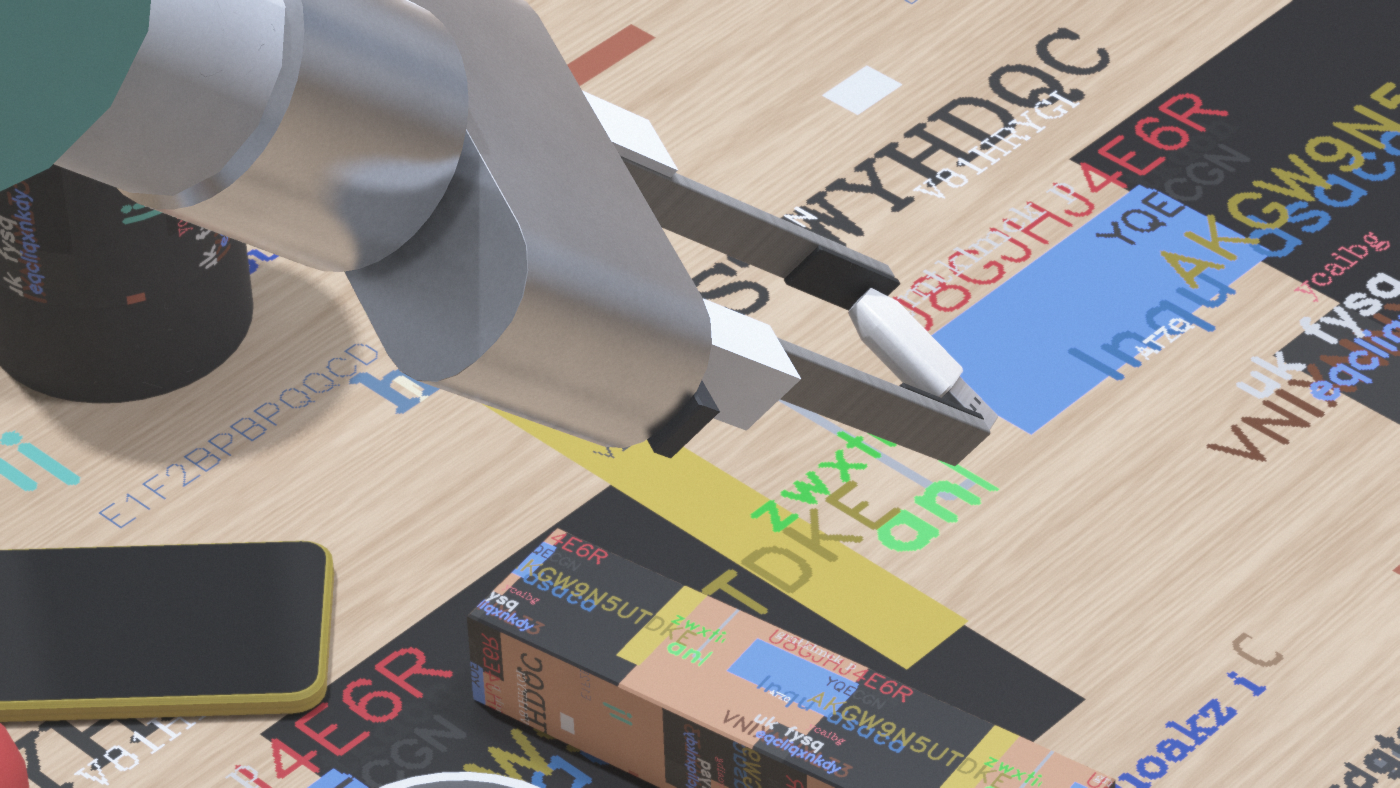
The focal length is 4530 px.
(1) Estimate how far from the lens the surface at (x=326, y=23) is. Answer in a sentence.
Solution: The camera is 0.76 m from the surface at (x=326, y=23).
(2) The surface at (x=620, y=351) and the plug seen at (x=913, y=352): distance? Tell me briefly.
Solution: Around 0.14 m, point to point.
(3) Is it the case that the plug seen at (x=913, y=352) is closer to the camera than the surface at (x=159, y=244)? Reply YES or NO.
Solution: YES
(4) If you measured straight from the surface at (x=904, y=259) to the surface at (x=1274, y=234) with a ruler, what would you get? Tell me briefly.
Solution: Around 0.12 m.
